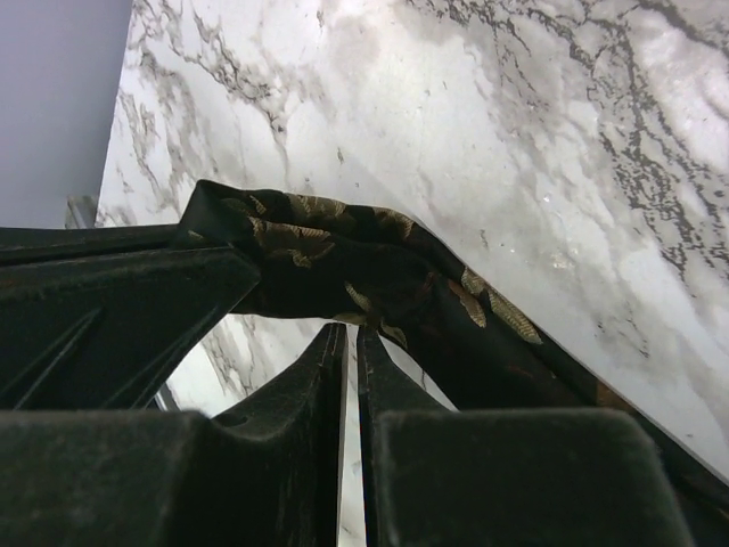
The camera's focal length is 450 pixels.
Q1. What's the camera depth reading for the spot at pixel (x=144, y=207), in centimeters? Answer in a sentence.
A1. Its depth is about 32 centimetres.

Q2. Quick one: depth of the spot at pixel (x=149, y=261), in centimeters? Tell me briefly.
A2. Maybe 10 centimetres.

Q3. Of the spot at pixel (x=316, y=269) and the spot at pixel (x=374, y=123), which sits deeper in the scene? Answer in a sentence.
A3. The spot at pixel (x=374, y=123) is the farther one.

